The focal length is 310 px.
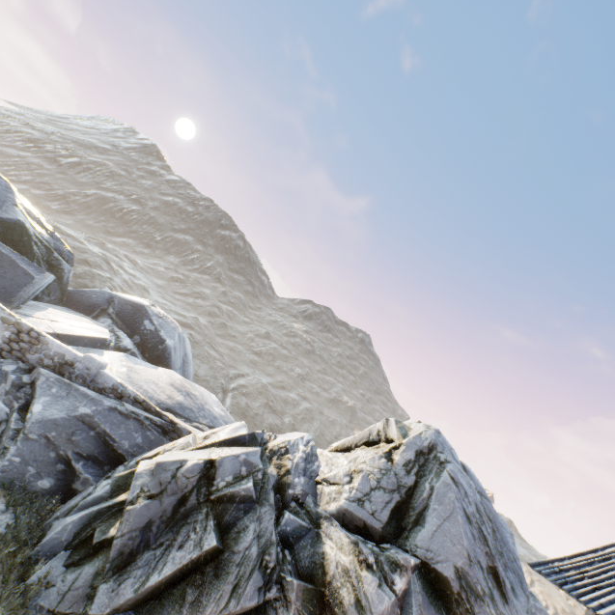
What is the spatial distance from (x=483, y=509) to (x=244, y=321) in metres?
67.1

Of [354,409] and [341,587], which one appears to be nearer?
[341,587]

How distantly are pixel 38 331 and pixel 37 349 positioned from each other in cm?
59

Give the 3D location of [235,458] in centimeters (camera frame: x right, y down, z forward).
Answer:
(-181, 378, 772)

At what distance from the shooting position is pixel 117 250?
177 ft

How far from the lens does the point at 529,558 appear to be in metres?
53.2

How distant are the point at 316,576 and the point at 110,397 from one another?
850 cm

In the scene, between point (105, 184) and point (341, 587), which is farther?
point (105, 184)

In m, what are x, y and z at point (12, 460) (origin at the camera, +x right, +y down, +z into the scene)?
(-7.76, 4.02, 8.09)

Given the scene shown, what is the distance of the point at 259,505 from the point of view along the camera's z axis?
7.21 meters

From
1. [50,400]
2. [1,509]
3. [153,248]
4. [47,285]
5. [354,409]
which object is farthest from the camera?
[153,248]

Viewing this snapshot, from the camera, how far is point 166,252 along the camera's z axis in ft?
251

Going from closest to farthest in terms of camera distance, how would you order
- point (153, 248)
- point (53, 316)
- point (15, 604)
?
point (15, 604) < point (53, 316) < point (153, 248)

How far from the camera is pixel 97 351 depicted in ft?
46.4

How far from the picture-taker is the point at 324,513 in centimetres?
713

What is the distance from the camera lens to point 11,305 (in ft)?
43.7

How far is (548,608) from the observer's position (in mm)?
39712

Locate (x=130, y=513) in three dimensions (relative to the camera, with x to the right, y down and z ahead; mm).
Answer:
(-3837, 4475, 6700)

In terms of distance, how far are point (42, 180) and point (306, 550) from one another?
8811cm

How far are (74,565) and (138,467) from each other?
6.60ft

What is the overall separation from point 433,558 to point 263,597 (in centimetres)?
340

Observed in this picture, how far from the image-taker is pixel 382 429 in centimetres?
910

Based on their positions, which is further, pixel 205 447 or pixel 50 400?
pixel 50 400
